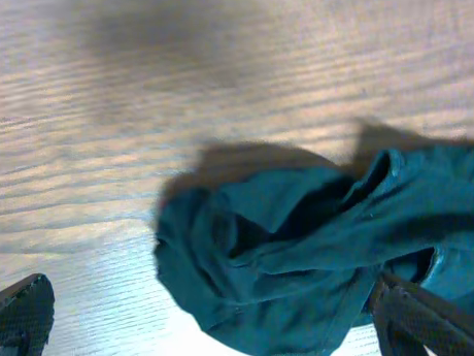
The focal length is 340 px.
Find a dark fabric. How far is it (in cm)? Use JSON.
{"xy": [279, 243], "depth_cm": 24.5}
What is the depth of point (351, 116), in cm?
26.3
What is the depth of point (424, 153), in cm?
26.1
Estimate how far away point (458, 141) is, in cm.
27.0
